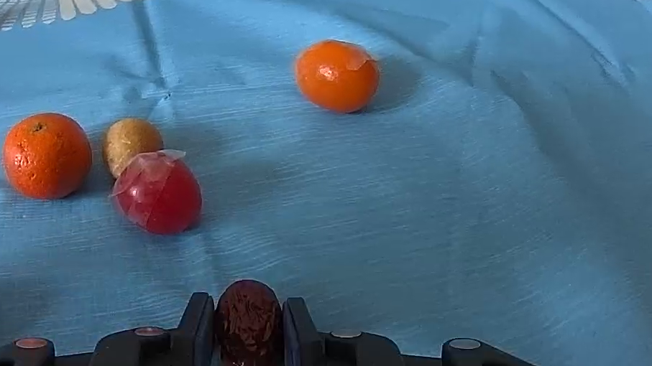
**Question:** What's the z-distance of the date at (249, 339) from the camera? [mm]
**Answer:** About 128 millimeters from the camera.

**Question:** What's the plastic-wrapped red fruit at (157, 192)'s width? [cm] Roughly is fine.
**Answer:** About 3 centimeters.

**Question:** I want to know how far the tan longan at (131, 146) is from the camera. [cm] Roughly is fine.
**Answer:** That's 21 centimeters.

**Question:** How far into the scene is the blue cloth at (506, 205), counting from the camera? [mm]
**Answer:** Estimated at 204 millimeters.

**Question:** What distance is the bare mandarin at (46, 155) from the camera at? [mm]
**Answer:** The camera is 200 millimeters from the bare mandarin at (46, 155).

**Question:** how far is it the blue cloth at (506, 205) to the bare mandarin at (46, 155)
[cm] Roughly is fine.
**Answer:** My estimate is 19 centimeters.

